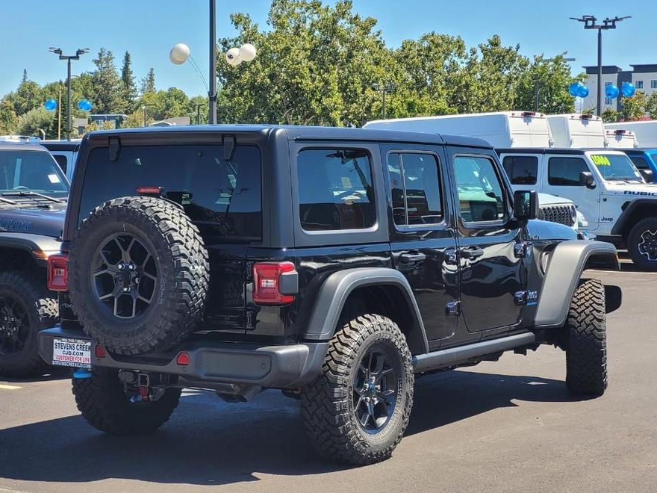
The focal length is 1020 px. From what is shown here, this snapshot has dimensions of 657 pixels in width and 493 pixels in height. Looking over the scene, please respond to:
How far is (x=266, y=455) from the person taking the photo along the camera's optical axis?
20.6 ft

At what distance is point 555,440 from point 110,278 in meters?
3.02

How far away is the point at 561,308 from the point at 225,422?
105 inches

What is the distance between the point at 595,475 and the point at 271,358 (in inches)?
77.0

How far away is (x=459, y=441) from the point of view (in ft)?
21.6

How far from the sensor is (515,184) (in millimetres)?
18726

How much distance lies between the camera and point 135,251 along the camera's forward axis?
5.65 m

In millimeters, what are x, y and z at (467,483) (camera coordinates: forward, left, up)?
(5542, -759, -1292)

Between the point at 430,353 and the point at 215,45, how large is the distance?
15094 millimetres

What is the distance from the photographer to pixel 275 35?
1961 inches

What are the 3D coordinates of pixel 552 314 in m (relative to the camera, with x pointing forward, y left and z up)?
(7.73, -1.71, -0.52)

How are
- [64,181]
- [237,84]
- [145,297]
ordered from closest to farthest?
[145,297] → [64,181] → [237,84]

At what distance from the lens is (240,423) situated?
718 centimetres

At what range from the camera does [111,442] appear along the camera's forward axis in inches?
261

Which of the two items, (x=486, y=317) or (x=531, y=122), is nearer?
(x=486, y=317)

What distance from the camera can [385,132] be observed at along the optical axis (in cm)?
654

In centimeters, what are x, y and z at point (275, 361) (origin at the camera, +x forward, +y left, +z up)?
(537, 28, -61)

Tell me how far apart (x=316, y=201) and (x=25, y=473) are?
2289 mm

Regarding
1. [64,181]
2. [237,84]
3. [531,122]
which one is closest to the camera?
[64,181]

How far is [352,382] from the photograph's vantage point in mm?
5746

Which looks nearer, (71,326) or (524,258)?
(71,326)

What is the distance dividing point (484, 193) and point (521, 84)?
56387 mm
